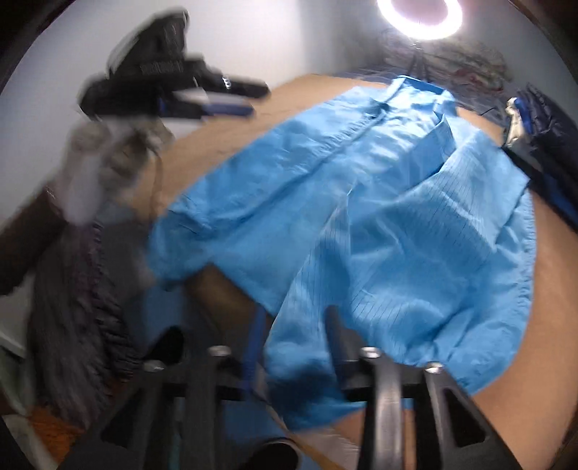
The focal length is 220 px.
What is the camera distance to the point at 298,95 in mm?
518

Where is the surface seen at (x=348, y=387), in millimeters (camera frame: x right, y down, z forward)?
(19, 46, 61)

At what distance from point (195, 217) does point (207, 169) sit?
138 millimetres

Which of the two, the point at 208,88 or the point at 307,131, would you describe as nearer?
the point at 208,88

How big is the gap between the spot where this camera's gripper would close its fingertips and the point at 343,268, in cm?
5.6

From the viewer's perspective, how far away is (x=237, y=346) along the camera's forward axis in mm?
80

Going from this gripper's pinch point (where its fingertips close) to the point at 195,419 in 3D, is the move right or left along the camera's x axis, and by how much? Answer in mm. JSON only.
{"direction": "left", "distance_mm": 26}

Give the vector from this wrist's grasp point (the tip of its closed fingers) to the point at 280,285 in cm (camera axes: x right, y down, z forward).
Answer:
(-0.8, -0.3, 7.0)

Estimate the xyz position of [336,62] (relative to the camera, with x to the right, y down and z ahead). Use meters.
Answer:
(0.215, -0.836, 0.718)

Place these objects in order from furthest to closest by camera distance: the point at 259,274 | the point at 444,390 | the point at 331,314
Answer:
1. the point at 259,274
2. the point at 331,314
3. the point at 444,390

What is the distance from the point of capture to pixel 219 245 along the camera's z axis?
0.796 ft

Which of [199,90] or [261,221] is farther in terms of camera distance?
[261,221]

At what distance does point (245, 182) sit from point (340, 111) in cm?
28.6

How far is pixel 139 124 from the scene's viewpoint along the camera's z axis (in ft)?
0.459

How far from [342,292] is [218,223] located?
172 mm

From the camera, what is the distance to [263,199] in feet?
0.871

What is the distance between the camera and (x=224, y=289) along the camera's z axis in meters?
0.217

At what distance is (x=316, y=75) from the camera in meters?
0.680

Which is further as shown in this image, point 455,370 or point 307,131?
point 307,131

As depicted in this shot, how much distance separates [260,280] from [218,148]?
1.079 feet

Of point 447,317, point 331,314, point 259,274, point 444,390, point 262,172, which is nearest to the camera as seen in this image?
point 444,390

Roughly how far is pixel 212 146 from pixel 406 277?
1.421 feet

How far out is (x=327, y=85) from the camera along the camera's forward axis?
1.823ft

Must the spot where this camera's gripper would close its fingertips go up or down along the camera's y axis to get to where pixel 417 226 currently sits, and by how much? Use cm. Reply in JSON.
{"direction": "up", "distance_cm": 5.5}

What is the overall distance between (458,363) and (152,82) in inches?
13.59

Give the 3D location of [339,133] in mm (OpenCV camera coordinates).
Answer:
(84, -192, 330)

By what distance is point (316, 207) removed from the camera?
0.821 ft
